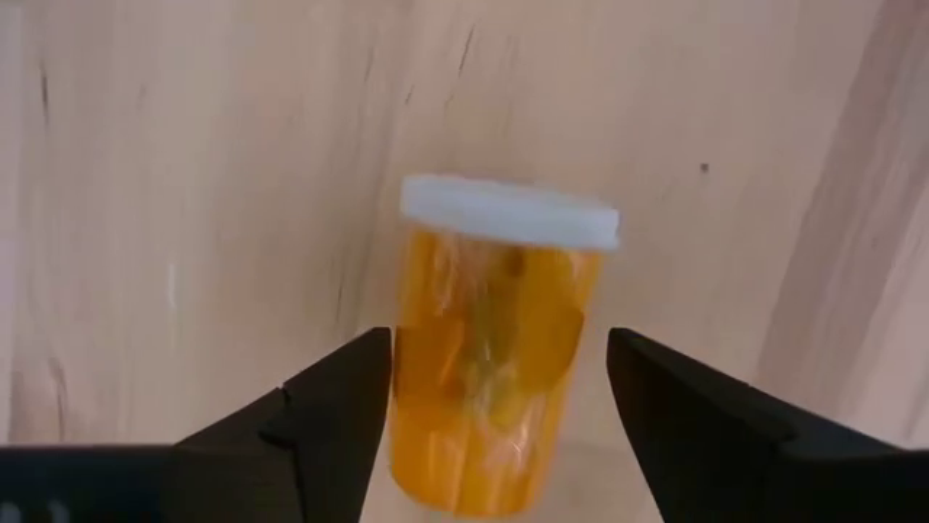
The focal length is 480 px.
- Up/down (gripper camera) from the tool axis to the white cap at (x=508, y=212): up
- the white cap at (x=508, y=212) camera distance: 9.2 cm
